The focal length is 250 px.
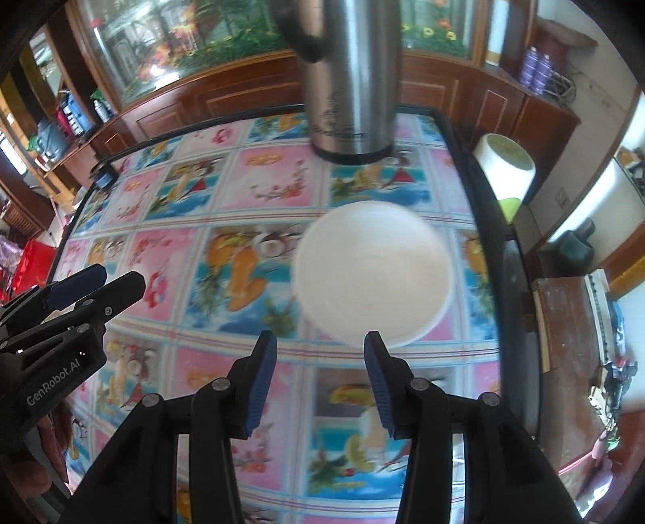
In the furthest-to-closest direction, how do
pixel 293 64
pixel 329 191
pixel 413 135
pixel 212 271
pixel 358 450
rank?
1. pixel 293 64
2. pixel 413 135
3. pixel 329 191
4. pixel 212 271
5. pixel 358 450

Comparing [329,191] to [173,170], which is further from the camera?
[173,170]

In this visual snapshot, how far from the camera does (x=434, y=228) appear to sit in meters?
0.250

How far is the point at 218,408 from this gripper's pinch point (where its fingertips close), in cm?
7.3

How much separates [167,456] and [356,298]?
0.638ft

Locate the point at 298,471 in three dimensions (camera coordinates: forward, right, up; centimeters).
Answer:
(16.2, -1.9, -16.9)

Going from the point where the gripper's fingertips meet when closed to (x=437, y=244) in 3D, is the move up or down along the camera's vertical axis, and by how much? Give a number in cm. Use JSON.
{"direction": "up", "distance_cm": 6.1}

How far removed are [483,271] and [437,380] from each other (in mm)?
125

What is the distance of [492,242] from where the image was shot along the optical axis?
230mm

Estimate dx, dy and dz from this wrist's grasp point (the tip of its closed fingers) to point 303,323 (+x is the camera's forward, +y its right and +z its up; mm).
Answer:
(91, -16, -9)

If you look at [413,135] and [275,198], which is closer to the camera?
[275,198]

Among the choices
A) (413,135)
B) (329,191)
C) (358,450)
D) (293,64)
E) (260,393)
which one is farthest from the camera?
(293,64)

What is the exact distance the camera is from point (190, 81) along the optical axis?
2.481 ft

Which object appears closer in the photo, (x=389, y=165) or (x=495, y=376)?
(x=495, y=376)

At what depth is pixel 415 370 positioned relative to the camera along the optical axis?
0.191 metres

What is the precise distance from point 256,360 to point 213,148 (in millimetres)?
398

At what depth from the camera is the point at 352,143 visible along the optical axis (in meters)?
0.272

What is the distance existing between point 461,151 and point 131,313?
19.95 inches

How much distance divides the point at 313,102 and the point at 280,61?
0.838 meters

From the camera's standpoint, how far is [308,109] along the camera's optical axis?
10.17 inches

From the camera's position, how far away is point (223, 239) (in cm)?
27.3

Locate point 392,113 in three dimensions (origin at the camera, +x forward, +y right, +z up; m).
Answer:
(0.250, 0.088, 0.194)

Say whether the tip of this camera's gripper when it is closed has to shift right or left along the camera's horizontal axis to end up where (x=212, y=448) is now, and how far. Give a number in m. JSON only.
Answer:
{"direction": "left", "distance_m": 0.030}

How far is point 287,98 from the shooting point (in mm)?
907

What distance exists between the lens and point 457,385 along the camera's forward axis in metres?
0.179

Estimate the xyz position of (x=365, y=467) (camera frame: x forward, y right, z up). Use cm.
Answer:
(15.9, 3.8, -16.3)

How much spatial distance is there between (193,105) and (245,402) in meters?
1.311
